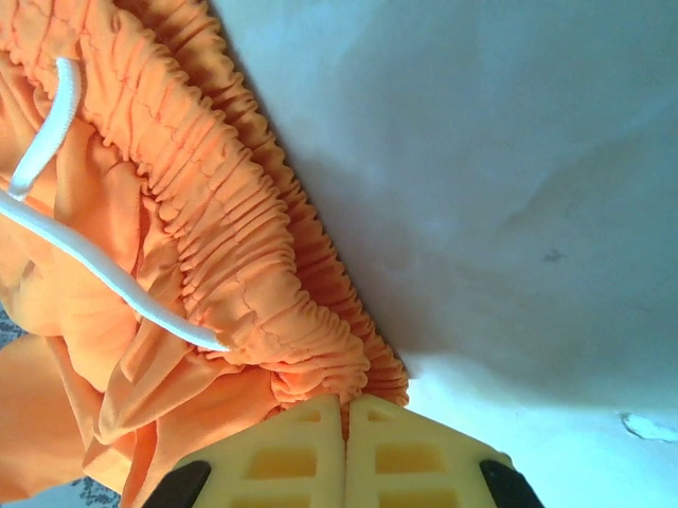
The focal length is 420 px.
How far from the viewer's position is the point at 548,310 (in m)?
0.072

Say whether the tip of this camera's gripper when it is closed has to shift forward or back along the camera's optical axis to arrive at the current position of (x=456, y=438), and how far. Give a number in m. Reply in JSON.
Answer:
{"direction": "back", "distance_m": 0.023}

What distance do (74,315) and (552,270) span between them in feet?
0.452

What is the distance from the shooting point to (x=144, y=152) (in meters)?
0.098

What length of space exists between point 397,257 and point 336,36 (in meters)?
0.044

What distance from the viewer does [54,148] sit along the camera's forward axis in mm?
103

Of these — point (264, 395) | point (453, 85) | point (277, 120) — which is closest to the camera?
point (453, 85)

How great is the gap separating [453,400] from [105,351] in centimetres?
11.0

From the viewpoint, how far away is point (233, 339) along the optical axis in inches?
3.97

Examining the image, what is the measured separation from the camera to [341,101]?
7.7 centimetres

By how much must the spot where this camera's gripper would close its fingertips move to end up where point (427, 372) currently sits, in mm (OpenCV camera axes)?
(21, -7, 10)

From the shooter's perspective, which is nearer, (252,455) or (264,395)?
(252,455)

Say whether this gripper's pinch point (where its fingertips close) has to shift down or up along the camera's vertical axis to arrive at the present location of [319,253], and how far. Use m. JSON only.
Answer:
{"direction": "up", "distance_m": 0.037}

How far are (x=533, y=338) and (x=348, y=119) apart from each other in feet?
0.175

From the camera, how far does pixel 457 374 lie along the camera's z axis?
0.316ft

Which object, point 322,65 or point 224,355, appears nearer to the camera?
point 322,65

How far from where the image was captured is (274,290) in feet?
0.308

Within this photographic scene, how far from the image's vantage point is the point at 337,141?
0.082 m

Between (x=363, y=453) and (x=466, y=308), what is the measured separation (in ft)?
0.115

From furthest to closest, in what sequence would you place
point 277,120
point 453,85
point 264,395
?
point 264,395
point 277,120
point 453,85

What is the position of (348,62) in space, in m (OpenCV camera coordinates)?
(0.002, -0.034, 0.071)

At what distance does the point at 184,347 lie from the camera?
0.113 meters

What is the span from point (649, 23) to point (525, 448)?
8.5 cm

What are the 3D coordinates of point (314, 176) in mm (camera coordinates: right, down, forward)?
(-6, -18, 92)

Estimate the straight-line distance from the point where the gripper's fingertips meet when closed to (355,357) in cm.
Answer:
1.3

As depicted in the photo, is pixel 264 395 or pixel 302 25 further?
pixel 264 395

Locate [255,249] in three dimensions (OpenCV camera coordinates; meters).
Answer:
(-0.019, -0.002, 0.094)
